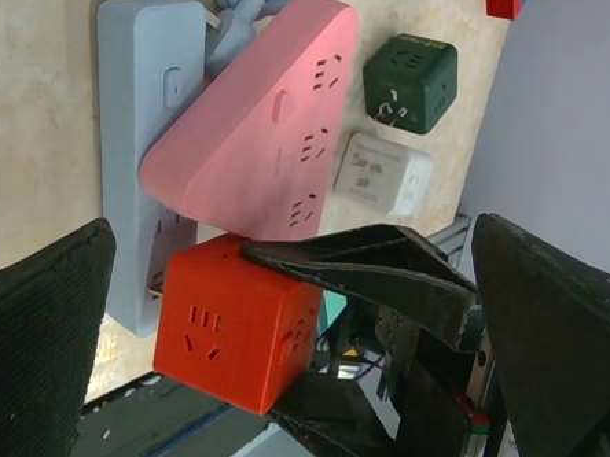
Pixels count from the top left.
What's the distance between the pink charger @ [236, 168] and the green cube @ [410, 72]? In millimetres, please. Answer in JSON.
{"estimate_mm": 223}

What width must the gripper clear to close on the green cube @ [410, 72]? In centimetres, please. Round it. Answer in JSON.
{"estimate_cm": 8}

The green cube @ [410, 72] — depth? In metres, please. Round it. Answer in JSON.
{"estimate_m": 0.46}

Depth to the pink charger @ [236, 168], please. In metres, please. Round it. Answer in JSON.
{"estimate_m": 0.28}

